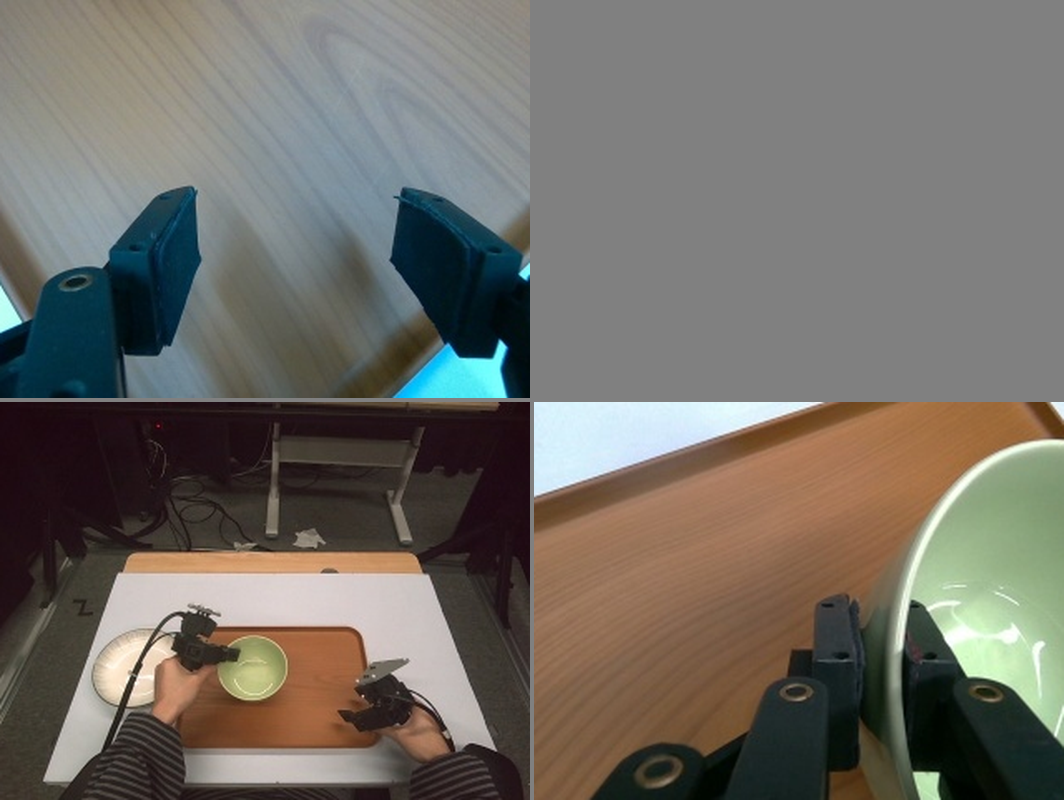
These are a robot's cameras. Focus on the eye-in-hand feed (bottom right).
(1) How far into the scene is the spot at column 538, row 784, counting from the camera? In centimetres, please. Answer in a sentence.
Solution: The distance from the camera to the spot at column 538, row 784 is 14.1 cm.
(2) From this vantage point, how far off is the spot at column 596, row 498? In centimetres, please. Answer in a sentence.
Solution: The spot at column 596, row 498 sits 17.6 cm from the camera.
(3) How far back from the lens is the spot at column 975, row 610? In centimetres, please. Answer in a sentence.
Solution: From the lens, the spot at column 975, row 610 is about 16.0 cm away.
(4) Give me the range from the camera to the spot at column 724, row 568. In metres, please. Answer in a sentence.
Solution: Along the camera's viewing axis, the spot at column 724, row 568 is 0.185 m out.
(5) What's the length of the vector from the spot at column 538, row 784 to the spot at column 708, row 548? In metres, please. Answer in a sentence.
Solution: The spot at column 538, row 784 and the spot at column 708, row 548 sit about 0.107 m from each other.
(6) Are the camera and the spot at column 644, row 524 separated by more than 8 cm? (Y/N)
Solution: Y
